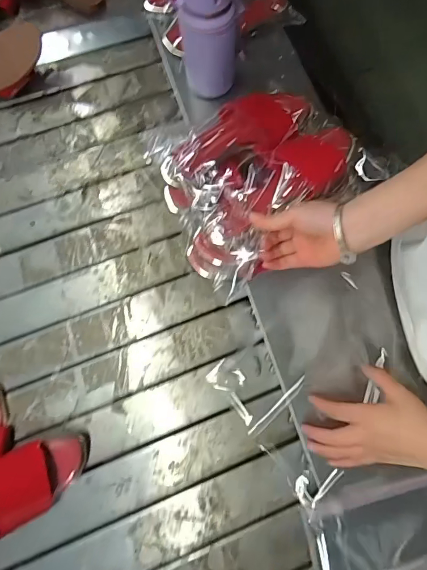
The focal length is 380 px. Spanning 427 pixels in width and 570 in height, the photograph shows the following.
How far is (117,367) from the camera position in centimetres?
60.0

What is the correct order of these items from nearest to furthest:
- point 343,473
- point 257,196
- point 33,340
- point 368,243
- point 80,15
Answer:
1. point 368,243
2. point 257,196
3. point 343,473
4. point 33,340
5. point 80,15

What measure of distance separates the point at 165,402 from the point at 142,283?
17.3 cm

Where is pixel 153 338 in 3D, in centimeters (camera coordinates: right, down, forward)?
(-8.6, 6.9, 60.1)

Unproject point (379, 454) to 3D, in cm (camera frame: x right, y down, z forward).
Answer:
(19.5, 18.7, 48.0)

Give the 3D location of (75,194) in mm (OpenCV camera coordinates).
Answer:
(-231, -159, 634)

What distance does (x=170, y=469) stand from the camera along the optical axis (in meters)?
0.580

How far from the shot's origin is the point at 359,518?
52.8 cm

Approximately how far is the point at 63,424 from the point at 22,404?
0.211 ft

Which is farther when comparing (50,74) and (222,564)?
(50,74)

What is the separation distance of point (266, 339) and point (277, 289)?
7.1 cm

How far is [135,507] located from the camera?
57.7 cm

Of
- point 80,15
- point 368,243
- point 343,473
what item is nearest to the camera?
point 368,243

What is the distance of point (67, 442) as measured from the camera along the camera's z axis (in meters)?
0.581

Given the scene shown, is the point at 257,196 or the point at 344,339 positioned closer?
the point at 257,196

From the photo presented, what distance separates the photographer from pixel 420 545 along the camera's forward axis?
0.520 metres

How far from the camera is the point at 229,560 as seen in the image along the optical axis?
1.856 ft

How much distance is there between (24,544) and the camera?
580mm

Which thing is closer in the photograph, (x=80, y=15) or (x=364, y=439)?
(x=364, y=439)

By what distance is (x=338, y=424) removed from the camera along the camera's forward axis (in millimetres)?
503

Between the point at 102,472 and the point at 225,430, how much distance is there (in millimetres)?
171

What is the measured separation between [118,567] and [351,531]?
11.54 inches

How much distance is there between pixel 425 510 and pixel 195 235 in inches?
17.43
